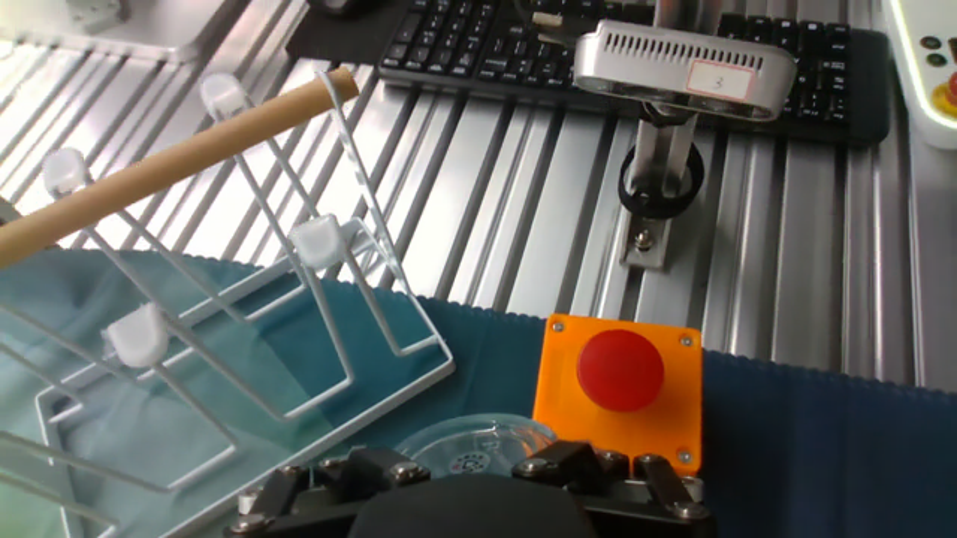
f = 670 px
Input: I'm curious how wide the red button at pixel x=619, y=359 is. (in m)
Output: Roughly 0.04 metres.
